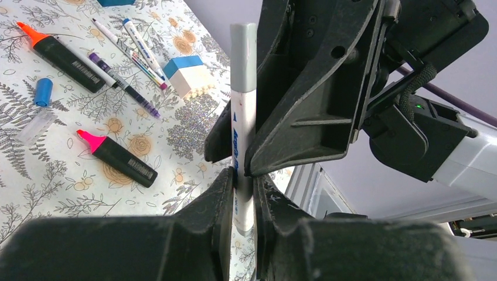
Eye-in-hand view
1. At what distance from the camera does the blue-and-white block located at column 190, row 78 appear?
0.405 metres from the camera.
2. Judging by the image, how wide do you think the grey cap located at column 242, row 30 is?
It measures about 0.012 metres.
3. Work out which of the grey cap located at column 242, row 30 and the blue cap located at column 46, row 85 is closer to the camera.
Going with the grey cap.
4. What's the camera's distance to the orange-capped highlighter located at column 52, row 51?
The depth is 0.284 metres.
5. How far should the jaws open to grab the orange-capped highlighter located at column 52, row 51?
It's about 0.025 metres across.
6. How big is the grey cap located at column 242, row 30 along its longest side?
Around 0.030 metres long.
